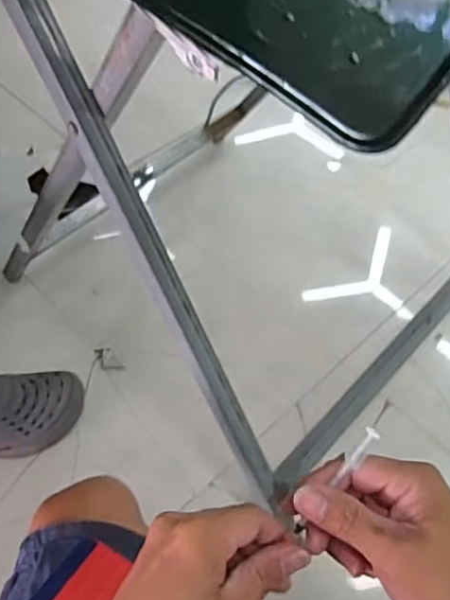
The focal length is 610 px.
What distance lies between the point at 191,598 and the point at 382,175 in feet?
3.46

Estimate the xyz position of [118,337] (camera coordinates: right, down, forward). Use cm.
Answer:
(-17.6, 6.2, 100.7)

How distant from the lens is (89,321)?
3.372 feet

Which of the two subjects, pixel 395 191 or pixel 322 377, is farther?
pixel 395 191

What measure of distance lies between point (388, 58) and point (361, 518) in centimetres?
116.1

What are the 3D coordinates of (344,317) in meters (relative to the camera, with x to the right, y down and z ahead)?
(0.215, 0.032, 1.102)

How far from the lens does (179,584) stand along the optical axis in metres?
0.28

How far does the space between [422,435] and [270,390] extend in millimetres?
240

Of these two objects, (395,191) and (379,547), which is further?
(395,191)

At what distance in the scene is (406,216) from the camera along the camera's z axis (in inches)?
47.04

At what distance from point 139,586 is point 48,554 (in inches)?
9.86

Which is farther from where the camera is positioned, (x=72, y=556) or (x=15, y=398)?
(x=15, y=398)

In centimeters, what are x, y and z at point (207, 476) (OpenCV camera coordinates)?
(-2.5, 25.6, 88.3)

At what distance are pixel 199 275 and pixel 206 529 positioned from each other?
0.79 meters

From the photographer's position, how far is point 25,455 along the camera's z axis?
87.7 centimetres

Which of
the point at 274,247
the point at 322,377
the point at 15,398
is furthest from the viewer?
the point at 274,247

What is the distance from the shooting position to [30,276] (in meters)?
1.08

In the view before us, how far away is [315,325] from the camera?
3.566ft

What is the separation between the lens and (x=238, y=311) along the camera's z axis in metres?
1.06

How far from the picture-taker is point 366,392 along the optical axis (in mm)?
855

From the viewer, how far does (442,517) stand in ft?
0.98

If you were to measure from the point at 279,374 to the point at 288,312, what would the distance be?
5.60 inches

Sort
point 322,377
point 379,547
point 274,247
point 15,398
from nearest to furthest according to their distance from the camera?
point 379,547 < point 15,398 < point 322,377 < point 274,247
